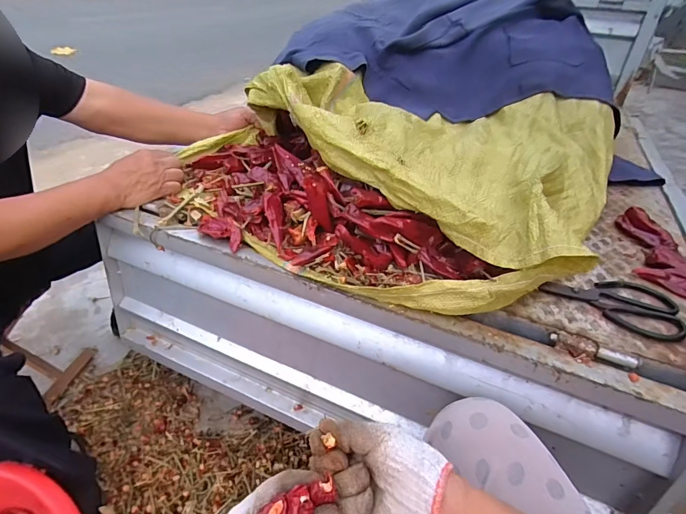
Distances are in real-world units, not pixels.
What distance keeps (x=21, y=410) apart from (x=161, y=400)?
342 millimetres

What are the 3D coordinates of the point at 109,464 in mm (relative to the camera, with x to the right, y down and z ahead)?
(-479, 426, 807)

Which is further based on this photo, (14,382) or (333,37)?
(333,37)

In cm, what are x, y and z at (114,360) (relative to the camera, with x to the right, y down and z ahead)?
(-59.4, 26.9, 102.4)

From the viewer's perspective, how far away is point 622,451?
0.436 m

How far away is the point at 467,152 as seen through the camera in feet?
1.777

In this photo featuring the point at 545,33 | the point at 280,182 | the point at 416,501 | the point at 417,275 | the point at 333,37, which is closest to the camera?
the point at 416,501

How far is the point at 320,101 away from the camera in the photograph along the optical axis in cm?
63.0

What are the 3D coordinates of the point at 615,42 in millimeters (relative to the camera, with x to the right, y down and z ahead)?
(724, -571, 1039)

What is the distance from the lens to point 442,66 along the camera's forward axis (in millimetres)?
664

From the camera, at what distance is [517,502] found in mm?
359

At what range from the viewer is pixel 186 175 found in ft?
2.182

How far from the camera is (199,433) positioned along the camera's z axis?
872mm

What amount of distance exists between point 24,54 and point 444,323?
77.1 cm

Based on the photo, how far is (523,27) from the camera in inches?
25.67

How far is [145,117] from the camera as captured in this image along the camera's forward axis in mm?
732

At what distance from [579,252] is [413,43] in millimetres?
486

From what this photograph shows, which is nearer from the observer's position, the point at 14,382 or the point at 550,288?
the point at 550,288

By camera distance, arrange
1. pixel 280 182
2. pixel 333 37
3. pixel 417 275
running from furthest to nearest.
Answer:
pixel 333 37 → pixel 280 182 → pixel 417 275

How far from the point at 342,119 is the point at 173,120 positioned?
38.5 centimetres

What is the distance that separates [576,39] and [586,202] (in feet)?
0.958

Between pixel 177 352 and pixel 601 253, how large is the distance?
721 millimetres
